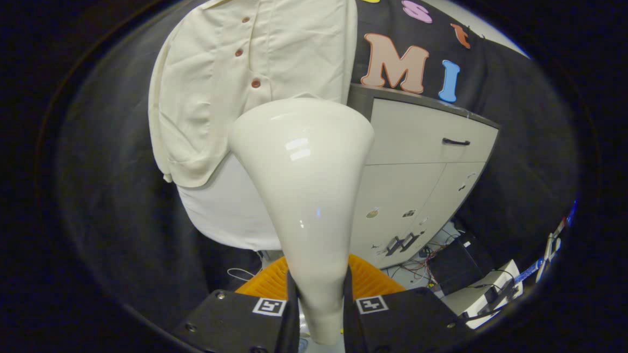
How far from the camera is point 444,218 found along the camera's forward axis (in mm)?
571

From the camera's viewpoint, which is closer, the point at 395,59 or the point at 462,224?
the point at 395,59

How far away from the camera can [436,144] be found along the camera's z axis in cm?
31.9

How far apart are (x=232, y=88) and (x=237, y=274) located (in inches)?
34.98

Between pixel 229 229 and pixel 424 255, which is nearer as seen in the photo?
pixel 229 229

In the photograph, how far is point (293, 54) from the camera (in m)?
0.22

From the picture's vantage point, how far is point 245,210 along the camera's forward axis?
34.4 cm

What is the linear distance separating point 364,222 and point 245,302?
449 millimetres

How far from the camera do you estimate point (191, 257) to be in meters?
0.50

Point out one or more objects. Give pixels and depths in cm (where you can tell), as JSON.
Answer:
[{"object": "glossy white garment steamer", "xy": [302, 171]}, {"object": "cream button-up shirt", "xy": [226, 79], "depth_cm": 22.6}, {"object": "grey cabinet", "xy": [427, 144], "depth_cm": 31.6}]

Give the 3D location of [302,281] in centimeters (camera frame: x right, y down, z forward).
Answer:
(-0.8, 7.7, 9.5)

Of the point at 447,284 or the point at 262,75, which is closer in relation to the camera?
the point at 262,75

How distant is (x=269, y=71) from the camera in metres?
0.23

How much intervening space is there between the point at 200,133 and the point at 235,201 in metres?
0.17

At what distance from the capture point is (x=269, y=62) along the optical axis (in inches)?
8.84

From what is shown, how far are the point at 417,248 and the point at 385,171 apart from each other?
0.71m

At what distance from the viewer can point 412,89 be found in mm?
637

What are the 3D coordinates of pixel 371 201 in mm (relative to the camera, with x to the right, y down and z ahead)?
(138, 68, 407)
